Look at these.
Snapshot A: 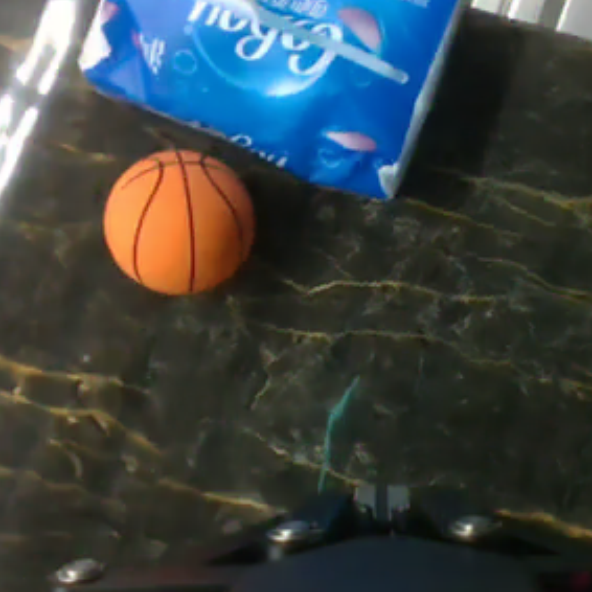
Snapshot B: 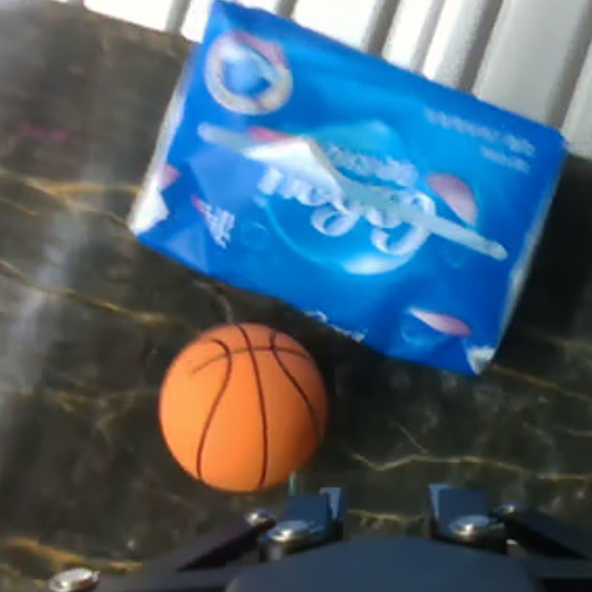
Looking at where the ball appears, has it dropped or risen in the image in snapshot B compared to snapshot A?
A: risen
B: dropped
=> B
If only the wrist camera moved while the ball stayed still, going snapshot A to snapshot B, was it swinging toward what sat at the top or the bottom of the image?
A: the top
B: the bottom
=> A
